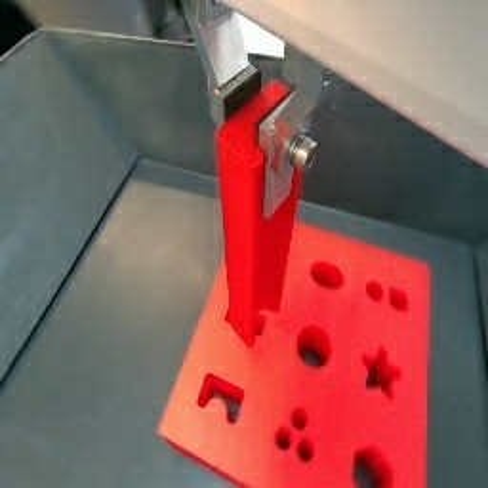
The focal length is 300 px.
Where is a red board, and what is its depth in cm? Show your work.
Location: (357, 313)
Endpoints: (186, 354), (427, 357)
Apparent size = √((427 − 186)² + (357 − 354)²) = 241 px
Actual size ≈ 24.3 cm
Depth = focal length × actual size / apparent size = 300 × 24.3 / 241 = 30.2 cm
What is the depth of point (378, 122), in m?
0.377
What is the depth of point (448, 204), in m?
0.393
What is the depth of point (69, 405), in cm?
34.4
